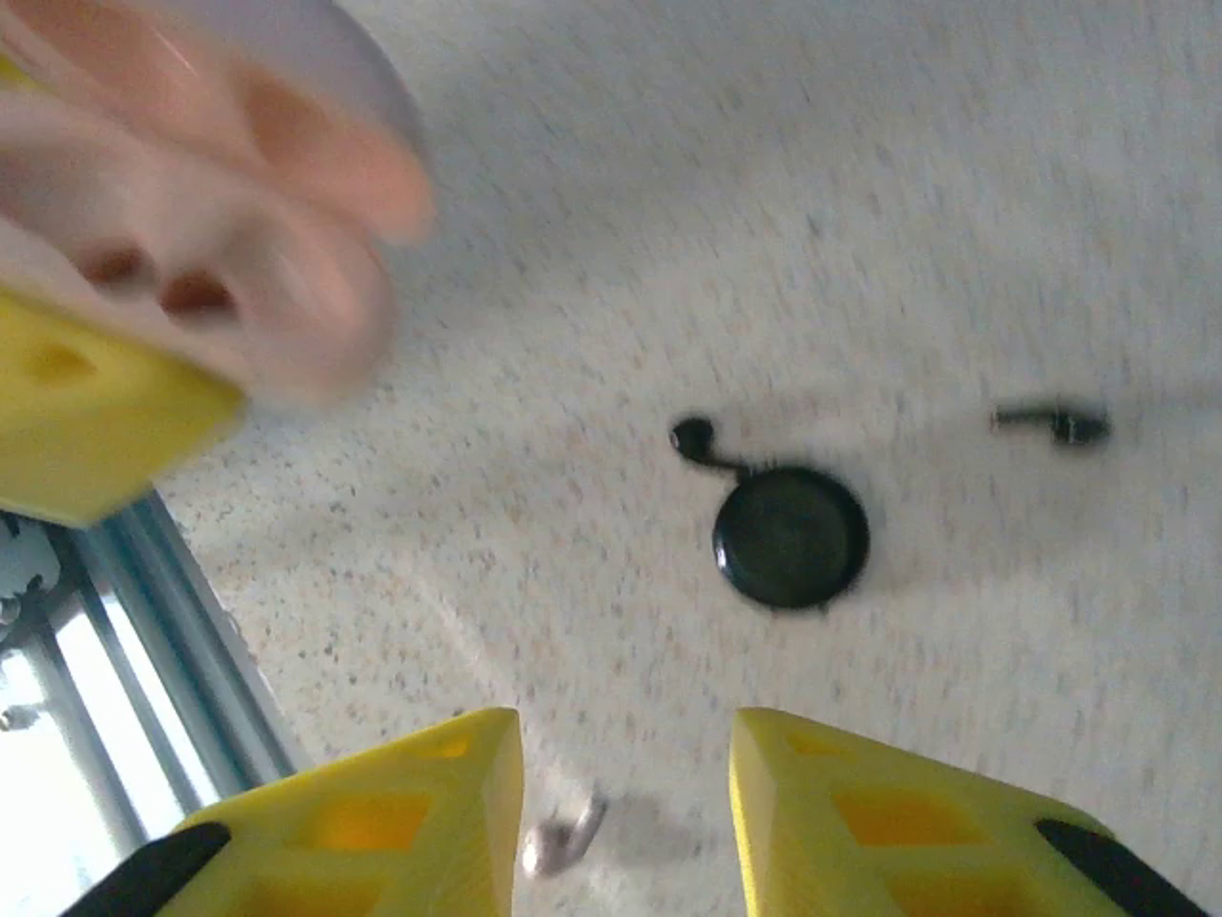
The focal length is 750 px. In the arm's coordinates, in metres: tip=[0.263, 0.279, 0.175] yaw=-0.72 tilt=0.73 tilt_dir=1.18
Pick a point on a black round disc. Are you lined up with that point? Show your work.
Black round disc: pixel (791, 541)
Going straight down, the gripper lands at: (762, 674)
Offset right in the picture ~ 0.014 m
Offset up in the picture ~ 0.042 m
Picture right, in the arm's axes = (cos(yaw), sin(yaw)) = (cos(-0.72), sin(-0.72)) = (0.752, -0.659)
Picture up, in the arm's axes = (-sin(yaw), cos(yaw)) = (0.659, 0.752)
Move = offset right * picture right + offset up * picture up = 0.014 * (0.752, -0.659) + 0.042 * (0.659, 0.752) = (0.038, 0.022) m
New position = tip + move = (0.263, 0.279) + (0.038, 0.022) = (0.301, 0.301) m
Distance to move = sqrt(0.038**2 + 0.022**2) = 0.044 m
Lined up (within 0.02 m)? 0.044 >= 0.02, so no
